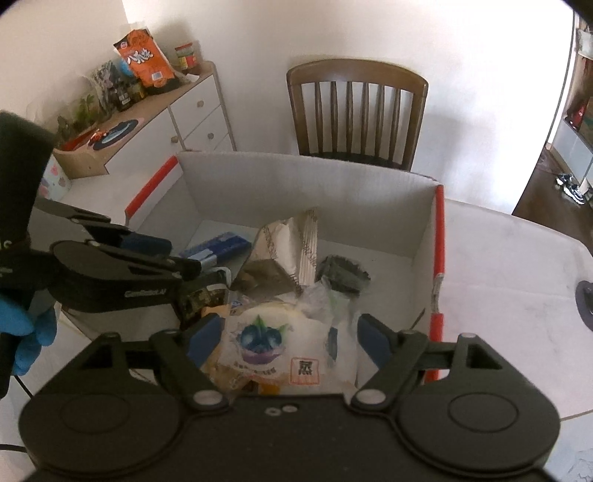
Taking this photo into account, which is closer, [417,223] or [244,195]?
[417,223]

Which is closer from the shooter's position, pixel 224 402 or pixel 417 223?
pixel 224 402

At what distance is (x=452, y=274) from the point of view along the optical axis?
270 mm

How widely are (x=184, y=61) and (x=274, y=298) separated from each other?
3.051 ft

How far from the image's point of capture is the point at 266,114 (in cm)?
97.0

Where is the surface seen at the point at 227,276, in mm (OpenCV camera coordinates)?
(-66, 25, 284)

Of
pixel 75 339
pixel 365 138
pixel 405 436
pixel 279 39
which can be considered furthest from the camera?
pixel 365 138

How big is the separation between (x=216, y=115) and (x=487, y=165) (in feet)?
3.539

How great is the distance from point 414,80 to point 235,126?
716 mm

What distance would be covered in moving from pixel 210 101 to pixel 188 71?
14.5 centimetres

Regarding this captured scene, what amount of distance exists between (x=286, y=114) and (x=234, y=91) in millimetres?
223

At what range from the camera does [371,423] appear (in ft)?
0.156

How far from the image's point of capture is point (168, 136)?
0.697 meters

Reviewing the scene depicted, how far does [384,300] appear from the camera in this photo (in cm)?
26.2

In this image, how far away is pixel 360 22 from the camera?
1.978ft

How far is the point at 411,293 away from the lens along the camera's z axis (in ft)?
0.845

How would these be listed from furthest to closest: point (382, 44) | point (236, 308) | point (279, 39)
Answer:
point (279, 39), point (382, 44), point (236, 308)

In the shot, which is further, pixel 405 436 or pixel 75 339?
pixel 75 339

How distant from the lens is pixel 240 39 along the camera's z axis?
28.71 inches

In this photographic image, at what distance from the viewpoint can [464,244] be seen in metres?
0.290

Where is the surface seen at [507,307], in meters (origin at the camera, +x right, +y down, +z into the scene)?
(0.243, 0.062, 0.234)

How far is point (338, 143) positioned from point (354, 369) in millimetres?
914

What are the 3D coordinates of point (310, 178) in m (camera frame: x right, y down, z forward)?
(0.018, -0.069, 0.252)
